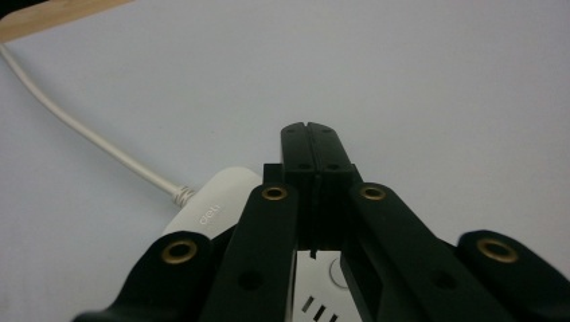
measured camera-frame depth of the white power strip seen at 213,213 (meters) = 0.158
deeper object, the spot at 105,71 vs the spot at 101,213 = spot at 105,71
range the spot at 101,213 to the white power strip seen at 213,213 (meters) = 0.095
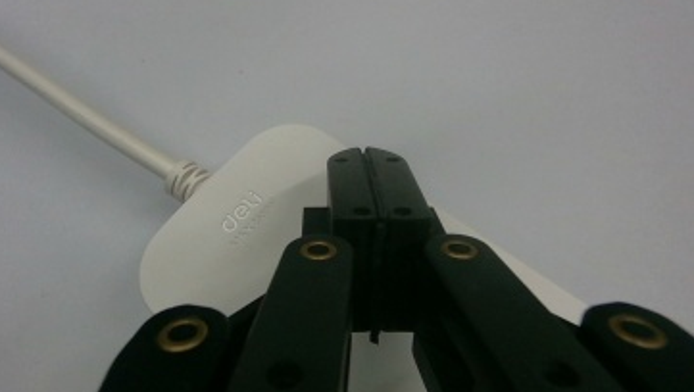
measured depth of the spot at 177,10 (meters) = 0.195
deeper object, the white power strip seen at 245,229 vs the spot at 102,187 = spot at 102,187
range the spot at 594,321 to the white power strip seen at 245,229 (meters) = 0.080
